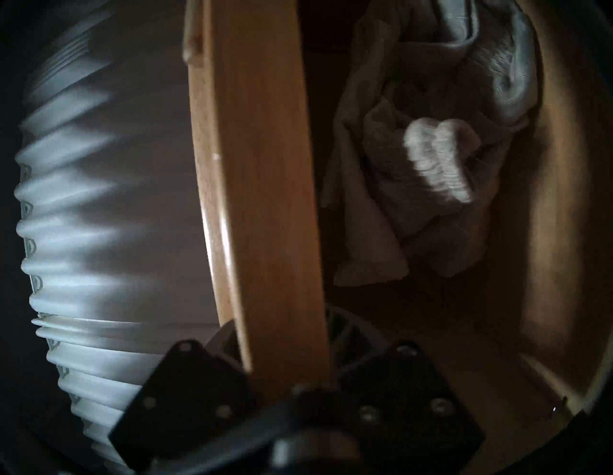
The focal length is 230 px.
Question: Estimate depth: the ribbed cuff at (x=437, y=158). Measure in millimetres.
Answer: 112

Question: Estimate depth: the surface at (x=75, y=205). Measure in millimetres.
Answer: 993

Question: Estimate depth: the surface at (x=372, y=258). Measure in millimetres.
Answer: 155

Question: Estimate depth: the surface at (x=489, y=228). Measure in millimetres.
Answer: 178

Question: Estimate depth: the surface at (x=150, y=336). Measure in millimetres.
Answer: 1014

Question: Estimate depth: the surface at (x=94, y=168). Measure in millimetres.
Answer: 960

